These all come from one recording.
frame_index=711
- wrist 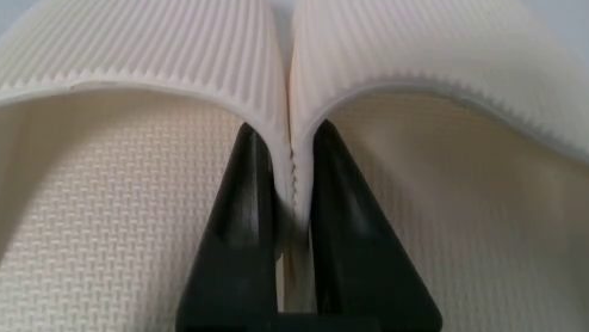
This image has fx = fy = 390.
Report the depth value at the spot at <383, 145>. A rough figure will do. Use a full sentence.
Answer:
The z-distance from the camera to the spot at <383, 145> is 5 inches.
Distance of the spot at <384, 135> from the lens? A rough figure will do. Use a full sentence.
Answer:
The camera sees the spot at <384, 135> at a depth of 6 inches.
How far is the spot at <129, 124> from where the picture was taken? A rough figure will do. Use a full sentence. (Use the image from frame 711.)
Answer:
The z-distance from the camera to the spot at <129, 124> is 5 inches.
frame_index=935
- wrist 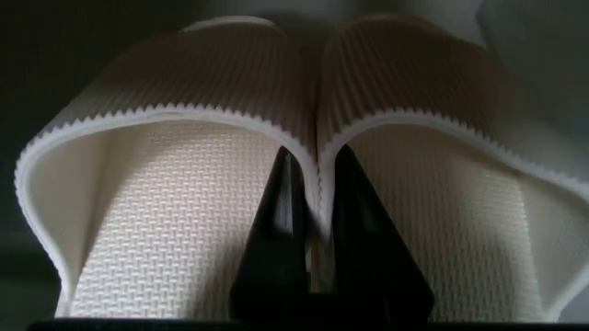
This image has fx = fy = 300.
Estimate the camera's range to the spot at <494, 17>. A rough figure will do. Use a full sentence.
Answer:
The distance from the camera to the spot at <494, 17> is 9 inches.
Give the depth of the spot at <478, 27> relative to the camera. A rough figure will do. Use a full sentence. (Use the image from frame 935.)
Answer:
The spot at <478, 27> sits 9 inches from the camera.
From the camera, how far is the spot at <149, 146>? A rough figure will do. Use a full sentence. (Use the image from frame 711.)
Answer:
From the lens, the spot at <149, 146> is about 5 inches away.
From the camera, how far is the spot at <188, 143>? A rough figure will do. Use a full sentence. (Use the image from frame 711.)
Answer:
The camera sees the spot at <188, 143> at a depth of 5 inches.
